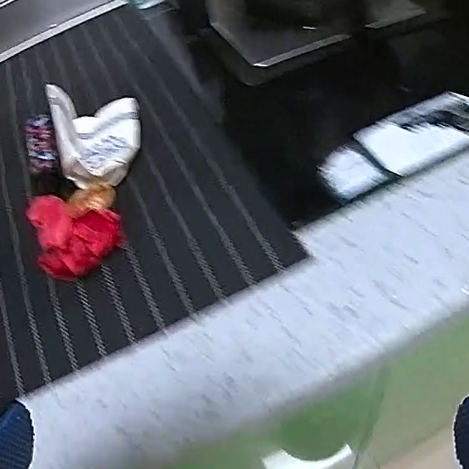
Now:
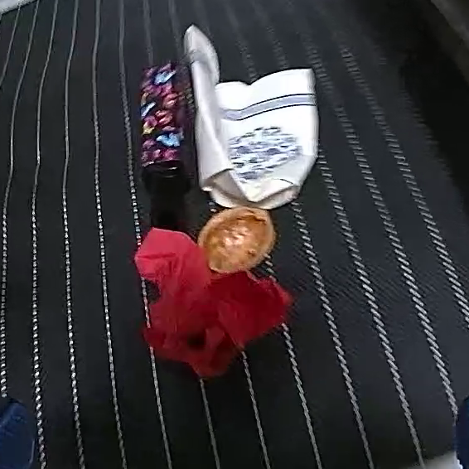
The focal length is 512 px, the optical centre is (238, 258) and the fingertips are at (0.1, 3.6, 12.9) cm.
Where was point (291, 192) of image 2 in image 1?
[123, 169]
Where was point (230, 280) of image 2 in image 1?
[88, 217]
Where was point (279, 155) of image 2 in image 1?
[115, 151]
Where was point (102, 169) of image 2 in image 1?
[8, 185]
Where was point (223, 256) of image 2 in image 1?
[84, 211]
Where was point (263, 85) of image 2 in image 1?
[102, 113]
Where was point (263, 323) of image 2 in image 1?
[111, 241]
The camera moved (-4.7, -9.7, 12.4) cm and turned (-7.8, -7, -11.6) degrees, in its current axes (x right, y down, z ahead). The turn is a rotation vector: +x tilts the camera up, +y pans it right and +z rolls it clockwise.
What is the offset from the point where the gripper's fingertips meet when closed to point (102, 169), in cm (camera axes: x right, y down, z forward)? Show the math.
Same point in image 1: (8, 185)
Lens distortion: too large to triangulate
Depth: about 28.4 cm
Right of the camera: about -7.9 cm
Down from the camera: about -5.1 cm
Offset = (right, down, depth) - fingertips = (-7.9, -5.1, 28.4) - (0.1, 3.6, 12.9) = (-8.0, -8.7, 15.5) cm
Between the fingers? no
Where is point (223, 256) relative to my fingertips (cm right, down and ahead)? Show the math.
Same point in image 1: (84, 211)
Lens distortion: small
Corrected for the turn = (84, 211) rotated by (7.8, 7, 11.6) degrees = (166, 118)
Shift in y = 118 - 256 = -138 px
Pixels from centre = 118 - 258 = -140 px
Depth = (focal length * move down - pixels from centre * move ahead) / shift = (512 * (-9.7) - (-140) * 12.4) / (-138) = (-4966.4 - (-1736)) / (-138) = -3230.4 / (-138) = 23.4 cm
Right of the camera = (x - centre x) * depth / focal length = (223 - 238) * 23.4 / 512 = -0.7 cm
Down from the camera = (y - centre y) * depth / focal length = (256 - 258) * 23.4 / 512 = -0.1 cm
Offset = (right, down, depth) - fingertips = (-0.7, -0.1, 23.4) - (0.1, 3.6, 12.9) = (-0.8, -3.7, 10.5) cm
Between the fingers? no
